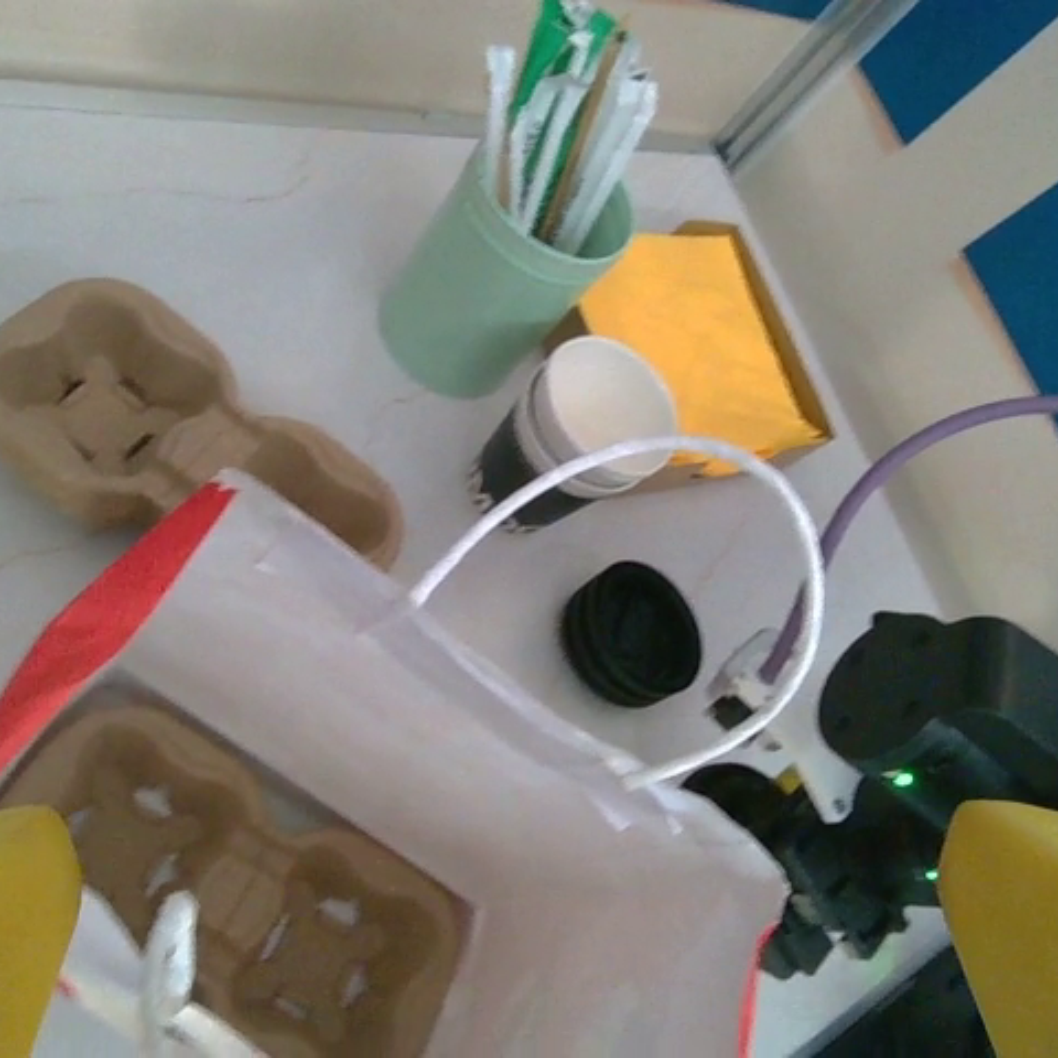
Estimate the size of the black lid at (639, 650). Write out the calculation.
Physical size ≈ 8.6 cm
Opposite edges: (593, 580), (669, 694)
Apparent size = √((669 - 593)² + (694 - 580)²) = 137 px
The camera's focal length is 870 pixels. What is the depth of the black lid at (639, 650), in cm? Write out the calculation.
Depth = focal length · physical size / apparent size = 870 · 8.6 / 137 = 54.6 cm
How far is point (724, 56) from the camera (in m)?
0.80
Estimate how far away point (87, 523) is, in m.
0.46
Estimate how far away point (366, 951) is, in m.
0.44
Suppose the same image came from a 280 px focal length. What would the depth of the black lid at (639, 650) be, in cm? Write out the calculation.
Depth = focal length · physical size / apparent size = 280 · 8.6 / 137 = 17.6 cm
